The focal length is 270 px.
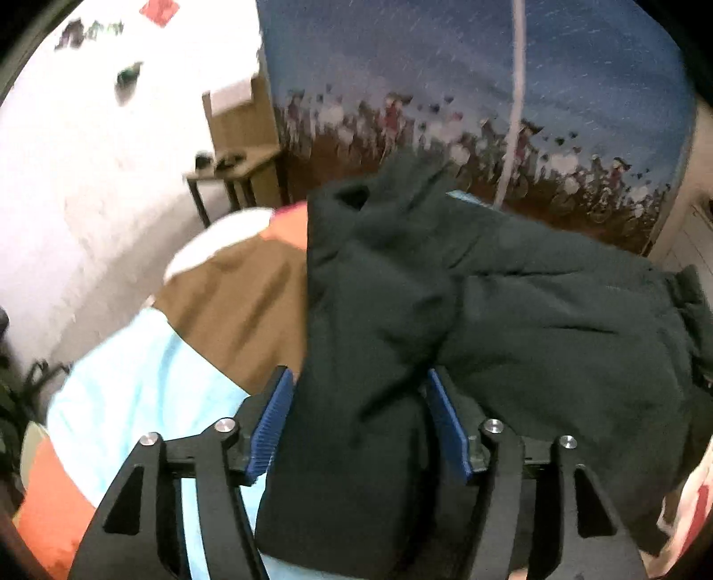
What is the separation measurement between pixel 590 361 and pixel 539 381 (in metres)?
0.037

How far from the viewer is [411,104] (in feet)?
2.025

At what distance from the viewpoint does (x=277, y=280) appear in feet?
0.833

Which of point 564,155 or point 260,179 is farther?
point 260,179

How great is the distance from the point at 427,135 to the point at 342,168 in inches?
12.79

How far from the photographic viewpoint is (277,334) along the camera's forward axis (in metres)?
0.232

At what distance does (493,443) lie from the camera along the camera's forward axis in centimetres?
6.5

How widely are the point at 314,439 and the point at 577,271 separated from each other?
0.620 feet

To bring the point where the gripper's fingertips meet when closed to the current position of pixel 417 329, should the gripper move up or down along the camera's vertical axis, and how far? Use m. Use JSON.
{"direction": "up", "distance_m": 0.021}

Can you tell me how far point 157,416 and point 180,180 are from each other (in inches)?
78.74

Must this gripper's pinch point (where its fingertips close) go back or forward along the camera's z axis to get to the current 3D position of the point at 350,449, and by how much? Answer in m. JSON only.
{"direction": "back", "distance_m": 0.022}

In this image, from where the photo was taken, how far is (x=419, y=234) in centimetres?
14.1

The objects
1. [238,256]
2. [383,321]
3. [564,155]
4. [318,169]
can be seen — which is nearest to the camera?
[383,321]

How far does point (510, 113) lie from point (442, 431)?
81.1cm

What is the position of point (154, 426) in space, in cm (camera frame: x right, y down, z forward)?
(-17.4, 10.6, 16.7)

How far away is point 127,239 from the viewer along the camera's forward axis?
4.042ft

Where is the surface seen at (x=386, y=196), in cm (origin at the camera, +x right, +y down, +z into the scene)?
(1.7, -6.2, 15.1)

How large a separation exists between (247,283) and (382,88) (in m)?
0.711

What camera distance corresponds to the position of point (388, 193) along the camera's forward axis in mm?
151

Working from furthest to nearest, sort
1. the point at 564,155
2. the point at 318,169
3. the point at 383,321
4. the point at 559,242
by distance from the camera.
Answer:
1. the point at 318,169
2. the point at 564,155
3. the point at 559,242
4. the point at 383,321

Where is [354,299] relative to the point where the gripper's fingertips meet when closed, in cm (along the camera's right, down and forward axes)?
(-0.2, -3.6, 0.2)

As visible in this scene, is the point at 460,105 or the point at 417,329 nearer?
the point at 417,329

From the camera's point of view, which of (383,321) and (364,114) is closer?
(383,321)

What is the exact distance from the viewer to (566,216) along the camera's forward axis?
690 millimetres

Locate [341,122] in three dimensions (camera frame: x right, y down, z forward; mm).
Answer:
(-53, -568, 737)

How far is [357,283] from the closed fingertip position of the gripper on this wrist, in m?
0.044

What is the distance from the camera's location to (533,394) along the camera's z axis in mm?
118
